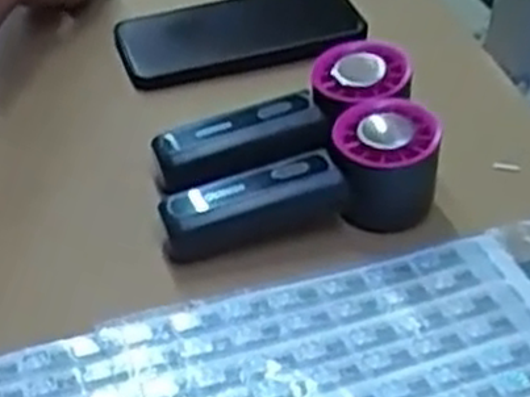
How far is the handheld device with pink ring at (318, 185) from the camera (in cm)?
53.3
